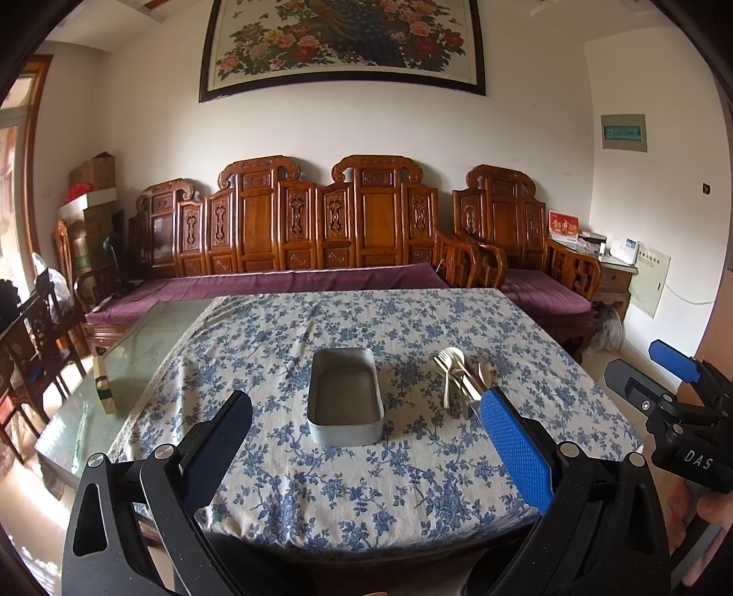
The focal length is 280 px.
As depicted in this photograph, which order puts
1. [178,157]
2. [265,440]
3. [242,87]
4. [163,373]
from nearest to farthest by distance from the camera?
1. [265,440]
2. [163,373]
3. [242,87]
4. [178,157]

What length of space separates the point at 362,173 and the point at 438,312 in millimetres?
1026

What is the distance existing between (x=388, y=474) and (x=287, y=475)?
152mm

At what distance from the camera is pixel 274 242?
152.0 cm

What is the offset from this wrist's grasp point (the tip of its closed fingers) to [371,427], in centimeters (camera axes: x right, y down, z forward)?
(0.8, 13.7, 26.6)

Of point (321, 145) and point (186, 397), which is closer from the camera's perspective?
point (186, 397)

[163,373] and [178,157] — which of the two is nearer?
[163,373]

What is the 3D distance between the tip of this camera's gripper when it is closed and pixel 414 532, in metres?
0.299

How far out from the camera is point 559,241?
5.059 ft

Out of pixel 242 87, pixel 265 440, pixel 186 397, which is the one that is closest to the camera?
pixel 265 440

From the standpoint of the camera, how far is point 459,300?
91.4cm

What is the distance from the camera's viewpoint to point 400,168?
145.2 cm

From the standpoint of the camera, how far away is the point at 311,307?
0.863 meters

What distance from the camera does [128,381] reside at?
0.497 meters

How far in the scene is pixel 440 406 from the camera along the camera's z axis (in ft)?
1.620

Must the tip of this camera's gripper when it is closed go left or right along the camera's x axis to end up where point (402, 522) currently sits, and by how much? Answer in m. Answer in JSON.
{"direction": "right", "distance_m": 0.048}

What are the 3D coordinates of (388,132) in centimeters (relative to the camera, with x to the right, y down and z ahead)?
(12.9, -104.5, 139.8)

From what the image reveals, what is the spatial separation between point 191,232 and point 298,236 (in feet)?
2.346

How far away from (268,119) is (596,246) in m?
2.305

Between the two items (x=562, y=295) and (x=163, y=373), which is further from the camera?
(x=562, y=295)

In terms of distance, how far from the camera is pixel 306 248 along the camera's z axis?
5.055ft

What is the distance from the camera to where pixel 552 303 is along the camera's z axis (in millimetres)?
1118

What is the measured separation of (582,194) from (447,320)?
72.83 inches

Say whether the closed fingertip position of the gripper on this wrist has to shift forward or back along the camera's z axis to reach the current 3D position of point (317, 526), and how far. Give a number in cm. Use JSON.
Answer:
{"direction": "forward", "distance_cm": 15.7}

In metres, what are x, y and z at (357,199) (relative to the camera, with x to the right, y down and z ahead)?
(-0.048, -0.633, 1.495)

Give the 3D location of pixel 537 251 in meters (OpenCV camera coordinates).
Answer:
(1.142, -0.406, 1.598)

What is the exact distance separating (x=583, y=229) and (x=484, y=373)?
77.16 inches
